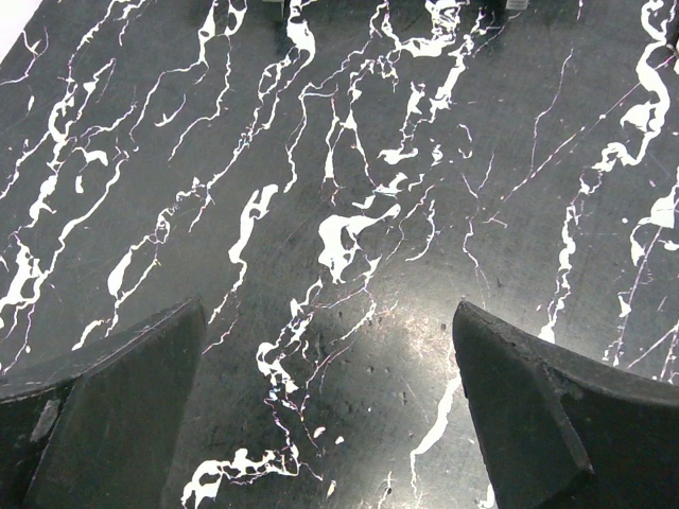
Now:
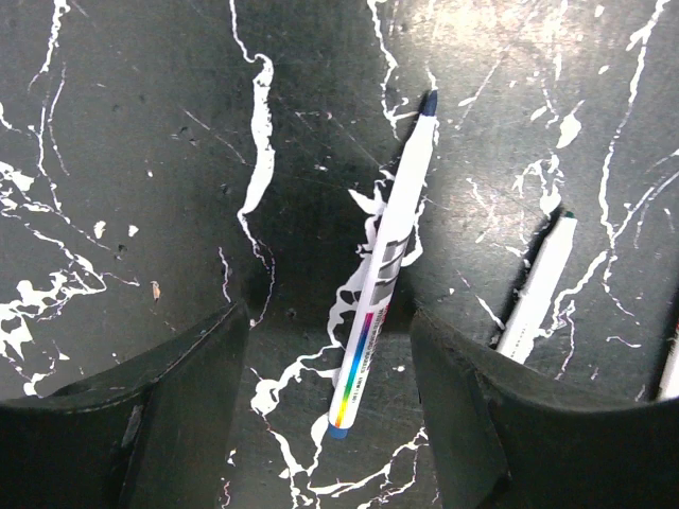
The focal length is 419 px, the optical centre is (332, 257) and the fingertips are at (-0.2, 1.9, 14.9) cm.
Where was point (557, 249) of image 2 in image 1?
out of view
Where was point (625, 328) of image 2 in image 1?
out of view
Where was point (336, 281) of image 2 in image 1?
out of view
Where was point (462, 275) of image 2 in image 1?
out of view
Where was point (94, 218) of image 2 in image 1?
[319, 424]
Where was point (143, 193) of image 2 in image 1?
[360, 419]
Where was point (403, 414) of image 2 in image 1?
out of view
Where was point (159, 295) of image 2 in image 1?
[332, 493]
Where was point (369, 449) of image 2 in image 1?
out of view
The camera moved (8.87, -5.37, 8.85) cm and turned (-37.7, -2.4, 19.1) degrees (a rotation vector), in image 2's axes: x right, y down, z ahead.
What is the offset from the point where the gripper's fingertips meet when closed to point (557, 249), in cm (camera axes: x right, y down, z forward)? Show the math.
Match in image 1: out of view, so can't triangulate
Depth by eye ≈ 13.5 cm
Right of the camera = (x − centre x) × depth ÷ focal length = (557 − 332) × 13.5 ÷ 419 = 7.2 cm
Down from the camera = (y − centre y) × depth ÷ focal length = (249 − 257) × 13.5 ÷ 419 = -0.3 cm
From the fingertips = (right, down, depth) − fingertips = (7.2, -0.3, 13.5) − (-0.2, 1.9, 14.9) = (7.4, -2.2, -1.4) cm
Between the fingers? no
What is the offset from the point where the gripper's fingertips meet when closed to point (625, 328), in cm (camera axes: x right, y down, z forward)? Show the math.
Match in image 1: out of view, so can't triangulate
Depth by eye ≈ 15.2 cm
Right of the camera ≈ 10.8 cm
Down from the camera ≈ 2.6 cm
From the fingertips = (right, down, depth) − fingertips = (10.8, 2.6, 15.2) − (-0.2, 1.9, 14.9) = (11.0, 0.7, 0.3) cm
Between the fingers? no
